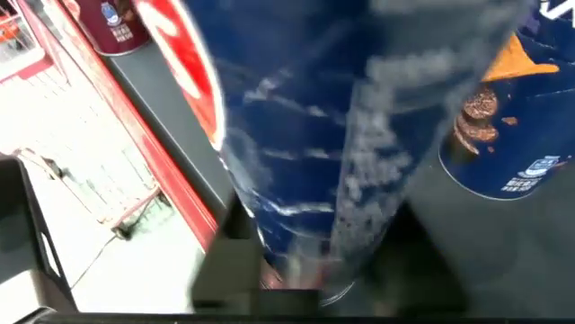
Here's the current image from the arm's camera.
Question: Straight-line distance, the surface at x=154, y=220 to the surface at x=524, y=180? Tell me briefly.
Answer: About 113.7 cm apart.

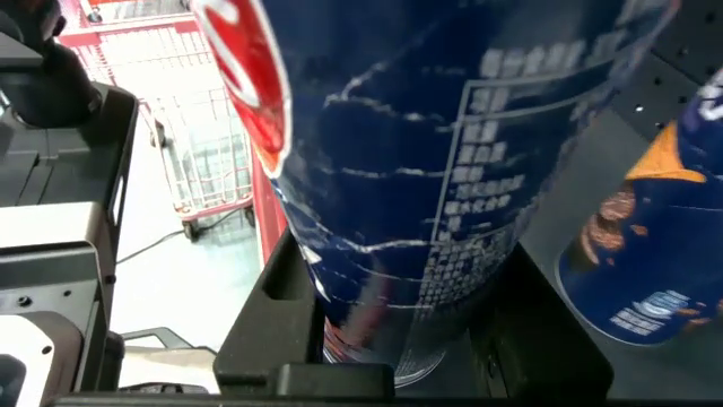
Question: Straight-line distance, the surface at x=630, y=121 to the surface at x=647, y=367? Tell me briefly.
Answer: About 21.5 cm apart.

